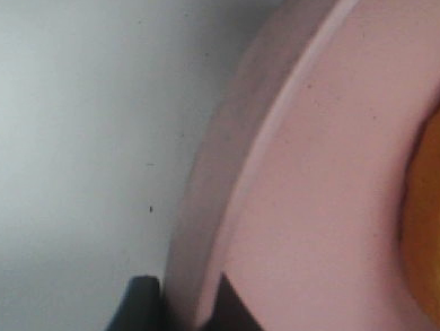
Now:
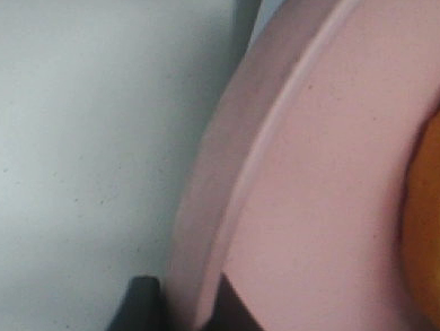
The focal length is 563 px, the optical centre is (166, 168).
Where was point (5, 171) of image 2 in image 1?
hidden
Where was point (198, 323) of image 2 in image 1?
on the gripper
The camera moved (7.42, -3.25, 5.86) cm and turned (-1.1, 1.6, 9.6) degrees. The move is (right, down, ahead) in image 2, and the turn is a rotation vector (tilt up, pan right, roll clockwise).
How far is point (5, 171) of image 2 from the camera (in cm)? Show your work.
Match in image 1: hidden, so can't triangulate
Depth by eye ≈ 18.5 cm
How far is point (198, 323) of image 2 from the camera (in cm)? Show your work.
Match in image 1: it moves with the camera, so can't triangulate
Depth by eye ≈ 9.2 cm
